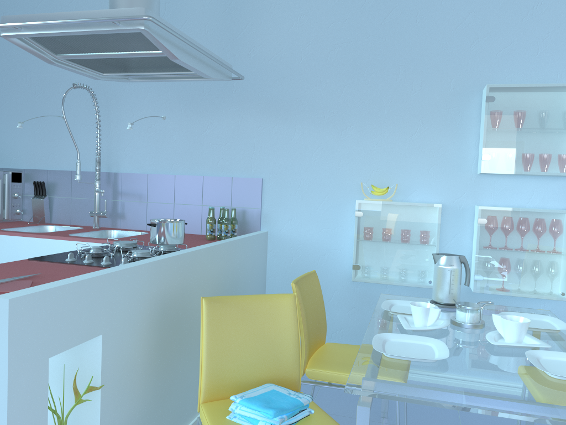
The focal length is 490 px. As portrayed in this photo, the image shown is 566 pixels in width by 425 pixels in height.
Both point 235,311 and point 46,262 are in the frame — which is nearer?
point 235,311

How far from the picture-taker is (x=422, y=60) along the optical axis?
272 cm

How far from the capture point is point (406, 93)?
9.03ft

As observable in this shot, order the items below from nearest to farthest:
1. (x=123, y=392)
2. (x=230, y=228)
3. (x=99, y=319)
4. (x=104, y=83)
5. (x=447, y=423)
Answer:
(x=99, y=319) → (x=123, y=392) → (x=447, y=423) → (x=230, y=228) → (x=104, y=83)

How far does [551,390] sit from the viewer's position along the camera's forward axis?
1255 mm

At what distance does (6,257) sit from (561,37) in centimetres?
324

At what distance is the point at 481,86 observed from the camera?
2647mm

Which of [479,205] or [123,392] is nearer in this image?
[123,392]

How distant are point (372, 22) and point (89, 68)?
61.3 inches

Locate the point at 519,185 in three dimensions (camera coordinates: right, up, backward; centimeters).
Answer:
(126, 15, -262)

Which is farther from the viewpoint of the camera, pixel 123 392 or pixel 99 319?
pixel 123 392

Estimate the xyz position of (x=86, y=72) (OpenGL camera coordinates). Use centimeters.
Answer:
(-88, 63, -219)

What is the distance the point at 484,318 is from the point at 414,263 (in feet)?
2.28

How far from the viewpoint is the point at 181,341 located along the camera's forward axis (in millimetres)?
1953

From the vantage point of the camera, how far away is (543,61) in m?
2.56

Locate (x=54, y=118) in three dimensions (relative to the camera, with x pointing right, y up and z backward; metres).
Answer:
(-1.57, 0.65, -3.38)

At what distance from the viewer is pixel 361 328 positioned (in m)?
2.87

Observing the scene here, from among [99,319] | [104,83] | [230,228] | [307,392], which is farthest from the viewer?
[104,83]

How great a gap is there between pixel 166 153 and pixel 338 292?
4.61 feet

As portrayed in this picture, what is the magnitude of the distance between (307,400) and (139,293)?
25.4 inches

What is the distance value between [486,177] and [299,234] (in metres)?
1.09

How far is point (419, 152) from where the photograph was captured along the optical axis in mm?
2746

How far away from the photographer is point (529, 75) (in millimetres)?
2581
